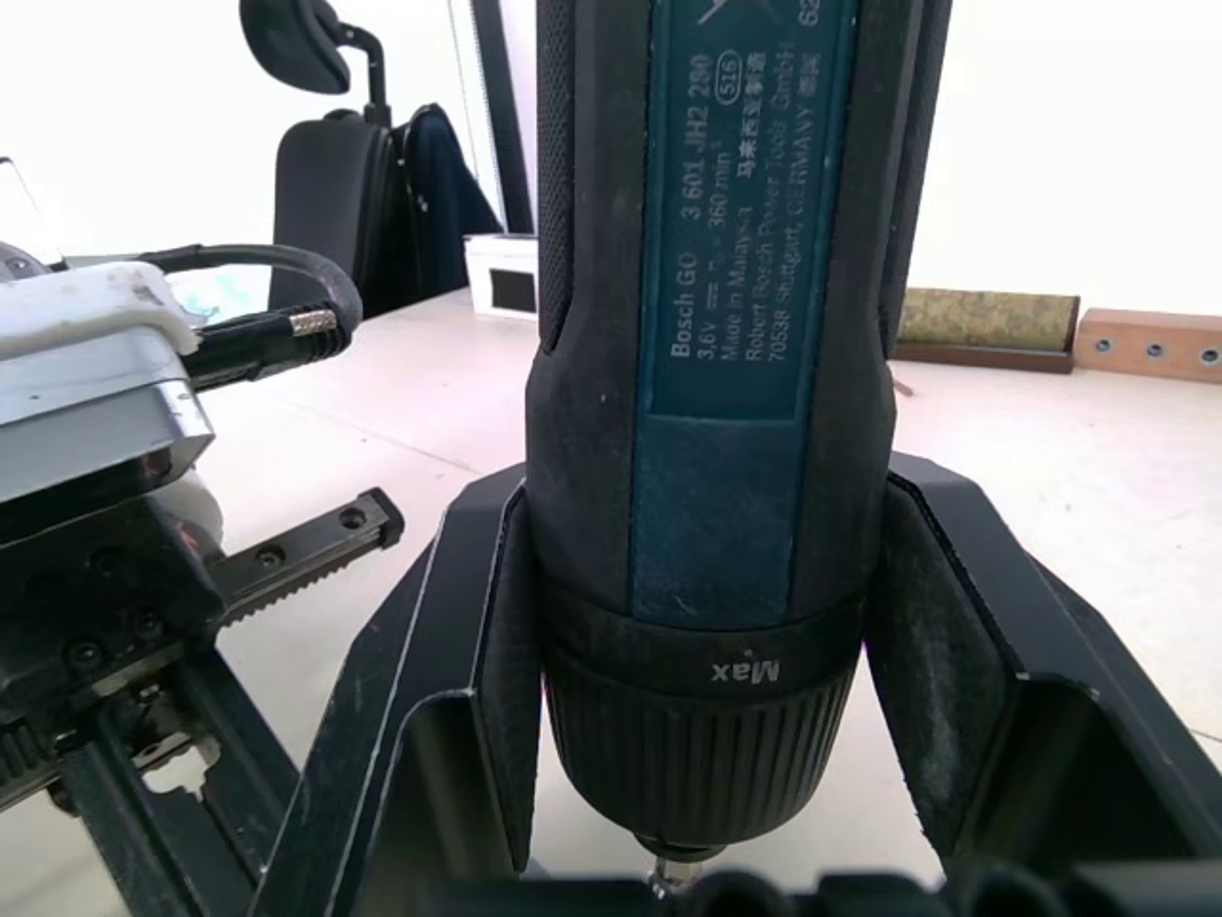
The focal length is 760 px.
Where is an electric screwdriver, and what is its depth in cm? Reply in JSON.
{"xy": [732, 144], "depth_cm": 6.0}
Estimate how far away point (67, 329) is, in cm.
8.5
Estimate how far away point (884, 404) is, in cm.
6.9
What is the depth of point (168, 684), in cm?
13.8
